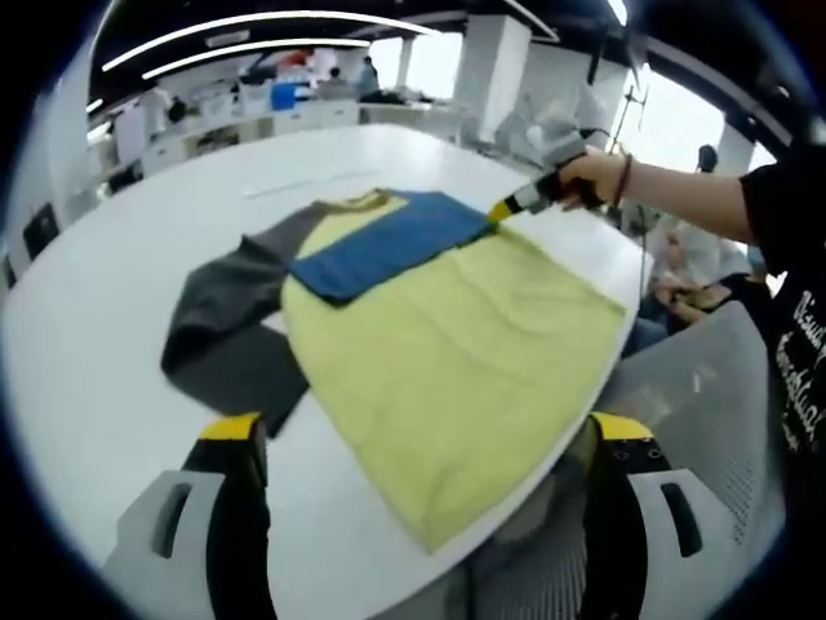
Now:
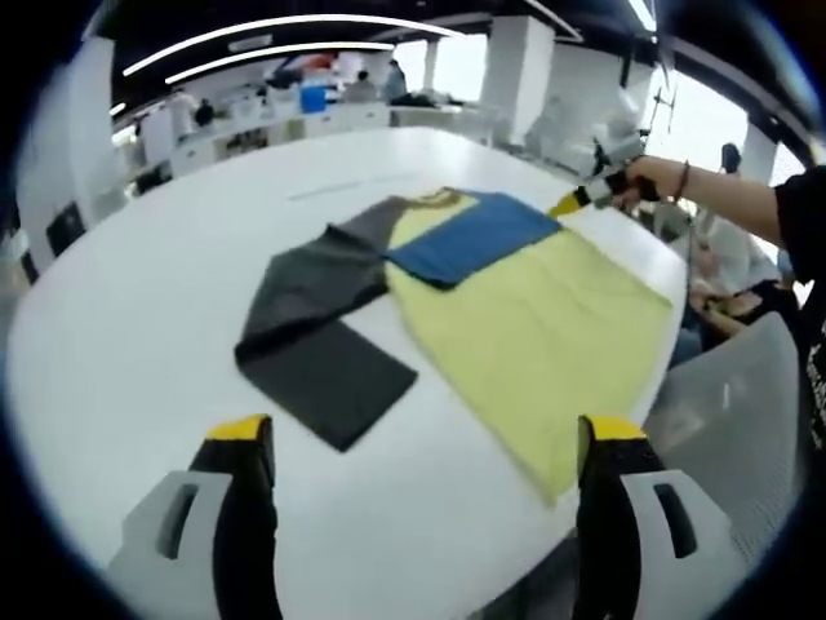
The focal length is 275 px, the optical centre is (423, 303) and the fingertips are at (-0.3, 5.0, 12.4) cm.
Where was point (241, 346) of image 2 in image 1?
[164, 356]
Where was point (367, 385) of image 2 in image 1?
[277, 388]
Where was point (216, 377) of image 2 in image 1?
[144, 385]
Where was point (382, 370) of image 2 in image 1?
[293, 373]
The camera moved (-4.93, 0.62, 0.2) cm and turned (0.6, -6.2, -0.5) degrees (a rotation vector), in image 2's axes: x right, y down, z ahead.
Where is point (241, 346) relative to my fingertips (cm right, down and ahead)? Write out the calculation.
Match in image 1: (164, 356)
Lens distortion: too large to triangulate
Depth by eye ≈ 19.2 cm
Right of the camera ≈ -15.3 cm
Down from the camera ≈ 3.6 cm
Offset = (right, down, depth) − fingertips = (-15.3, 3.6, 19.2) − (-0.3, 5.0, 12.4) = (-15.0, -1.4, 6.8) cm
Between the fingers? no
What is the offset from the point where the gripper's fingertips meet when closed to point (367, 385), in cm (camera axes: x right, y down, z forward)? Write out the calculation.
Match in image 1: (277, 388)
Lens distortion: too large to triangulate
Depth by eye ≈ 19.5 cm
Right of the camera ≈ -4.2 cm
Down from the camera ≈ 6.1 cm
Offset = (right, down, depth) − fingertips = (-4.2, 6.1, 19.5) − (-0.3, 5.0, 12.4) = (-3.9, 1.1, 7.1) cm
Between the fingers? no
